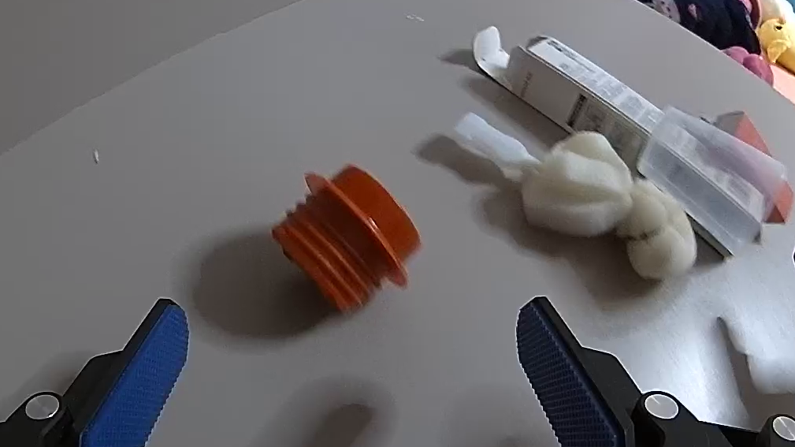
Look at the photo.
Set the gripper width for the can located at x=222, y=101: how wide is it? A rough figure will do. -> can not visible
Where in the image do you see the ribbed orange plastic screw cap, and how far from the camera (in mm)? -> x=349, y=236, 130 mm
